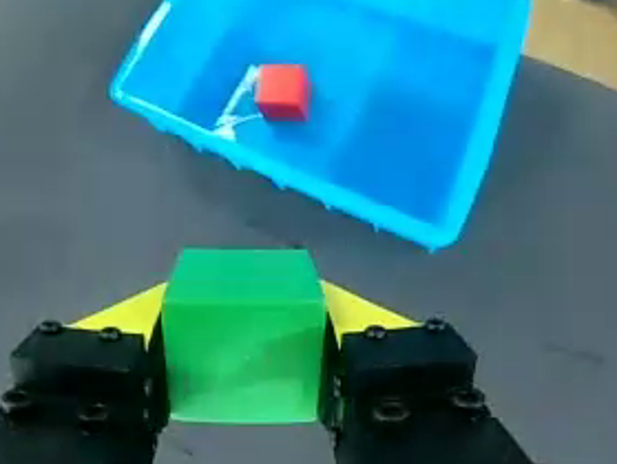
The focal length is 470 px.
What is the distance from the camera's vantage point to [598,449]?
0.24 meters

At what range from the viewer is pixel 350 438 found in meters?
0.08

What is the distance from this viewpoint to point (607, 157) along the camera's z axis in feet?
0.89

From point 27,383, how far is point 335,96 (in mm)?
278

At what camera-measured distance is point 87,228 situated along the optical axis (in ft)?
1.08

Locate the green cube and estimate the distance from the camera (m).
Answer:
[242,336], 0.099 m

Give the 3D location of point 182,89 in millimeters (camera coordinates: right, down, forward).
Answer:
(-94, -105, 328)

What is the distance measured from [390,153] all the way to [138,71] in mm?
173

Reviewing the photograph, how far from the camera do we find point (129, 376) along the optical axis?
0.08 meters

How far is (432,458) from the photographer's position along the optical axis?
0.07m

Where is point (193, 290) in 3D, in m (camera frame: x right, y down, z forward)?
(-0.025, 0.014, 0.102)

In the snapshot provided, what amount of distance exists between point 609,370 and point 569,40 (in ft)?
3.44

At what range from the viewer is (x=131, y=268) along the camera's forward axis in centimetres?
31.7

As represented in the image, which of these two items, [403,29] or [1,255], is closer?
[403,29]

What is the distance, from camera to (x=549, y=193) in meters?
0.28

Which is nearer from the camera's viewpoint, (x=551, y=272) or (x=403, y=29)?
(x=551, y=272)

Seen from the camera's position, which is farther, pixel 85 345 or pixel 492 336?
pixel 492 336
